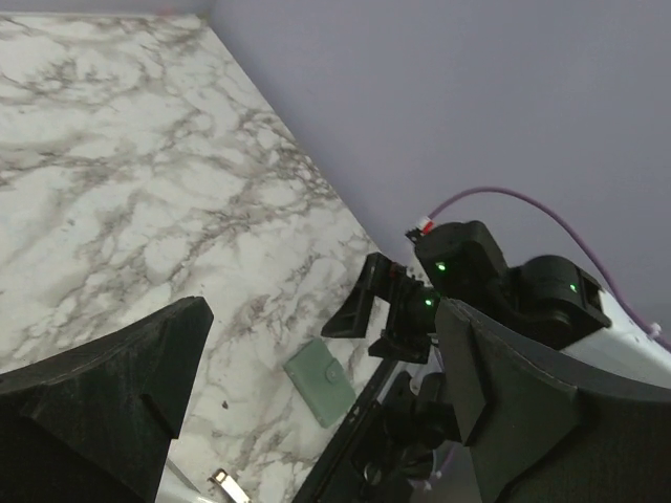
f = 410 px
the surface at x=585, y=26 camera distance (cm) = 55
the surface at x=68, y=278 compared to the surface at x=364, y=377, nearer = surface at x=68, y=278
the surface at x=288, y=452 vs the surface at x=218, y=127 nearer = surface at x=288, y=452
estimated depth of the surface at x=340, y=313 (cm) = 51
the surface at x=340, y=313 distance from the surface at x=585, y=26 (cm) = 51
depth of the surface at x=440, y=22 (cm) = 63
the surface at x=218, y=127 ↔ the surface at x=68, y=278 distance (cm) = 36
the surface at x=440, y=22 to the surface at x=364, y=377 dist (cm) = 57
